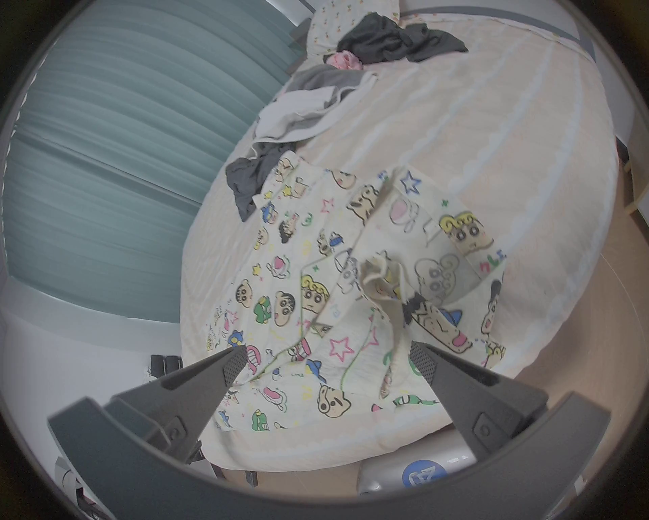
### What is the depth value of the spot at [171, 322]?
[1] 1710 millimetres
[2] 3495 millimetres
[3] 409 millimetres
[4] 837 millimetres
1

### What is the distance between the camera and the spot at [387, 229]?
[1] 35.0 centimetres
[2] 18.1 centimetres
2

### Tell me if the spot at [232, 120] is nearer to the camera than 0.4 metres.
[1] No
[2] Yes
1

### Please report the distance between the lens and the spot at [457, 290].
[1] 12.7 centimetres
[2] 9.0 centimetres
1

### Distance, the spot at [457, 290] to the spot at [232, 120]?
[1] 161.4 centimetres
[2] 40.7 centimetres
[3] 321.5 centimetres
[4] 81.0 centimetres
1

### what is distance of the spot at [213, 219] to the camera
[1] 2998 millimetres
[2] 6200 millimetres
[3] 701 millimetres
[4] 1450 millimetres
3

